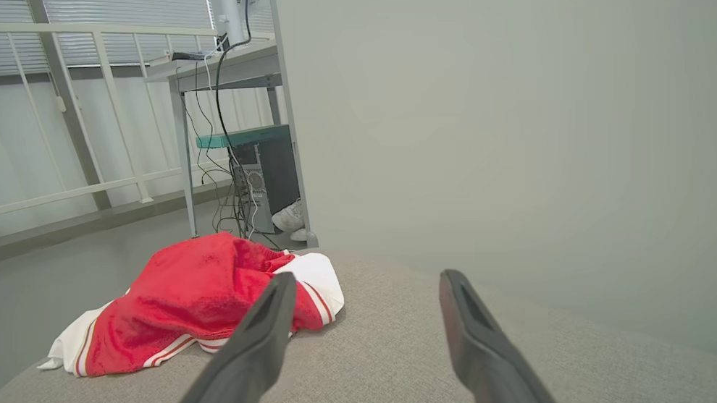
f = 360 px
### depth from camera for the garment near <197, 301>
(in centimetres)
33.9 centimetres

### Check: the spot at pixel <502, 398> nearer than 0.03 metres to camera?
no

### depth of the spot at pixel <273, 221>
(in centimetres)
159.7 centimetres

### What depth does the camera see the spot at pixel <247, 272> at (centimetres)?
34.9 centimetres

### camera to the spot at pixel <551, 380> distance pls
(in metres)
0.275 metres

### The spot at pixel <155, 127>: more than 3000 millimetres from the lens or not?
no

